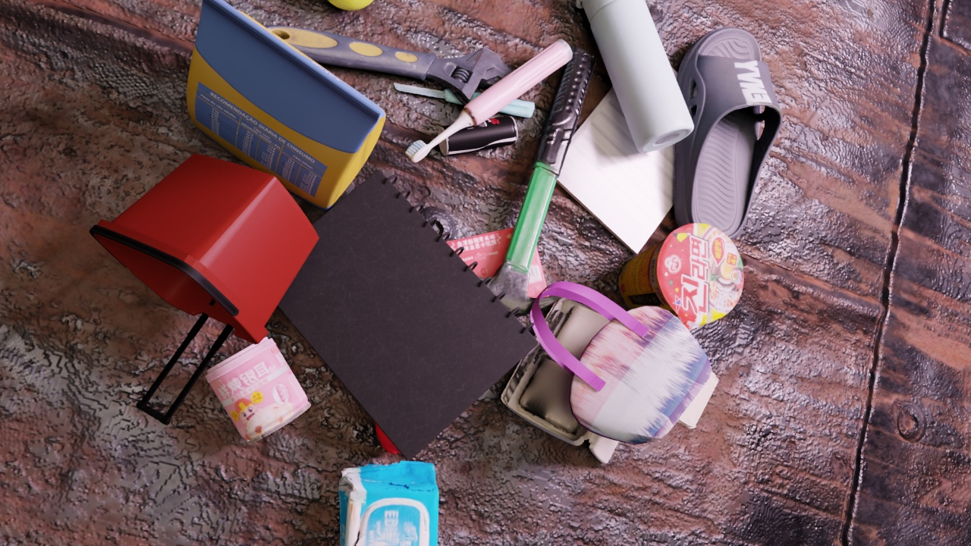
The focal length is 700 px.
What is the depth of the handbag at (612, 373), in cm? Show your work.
Edges: (535, 300), (693, 427)
Actual size ≈ 19.3 cm
Apparent size = √((693 − 535)² + (427 − 300)²) = 203 px
Depth = focal length × actual size / apparent size = 700 × 19.3 / 203 = 66.6 cm
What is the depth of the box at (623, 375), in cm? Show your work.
Edges: (546, 319), (704, 409)
Actual size ≈ 19.2 cm
Apparent size = √((704 − 546)² + (409 − 319)²) = 182 px
Depth = focal length × actual size / apparent size = 700 × 19.2 / 182 = 73.8 cm
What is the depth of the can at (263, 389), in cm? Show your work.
Edges: (236, 353), (280, 428)
Actual size ≈ 7.9 cm
Apparent size = √((280 − 236)² + (428 − 353)²) = 87 px
Depth = focal length × actual size / apparent size = 700 × 7.9 / 87 = 63.6 cm
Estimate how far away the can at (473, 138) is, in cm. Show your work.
Edges: (439, 146), (518, 129)
Actual size ≈ 8.6 cm
Apparent size = √((518 − 439)² + (146 − 129)²) = 81 px
Depth = focal length × actual size / apparent size = 700 × 8.6 / 81 = 74.3 cm
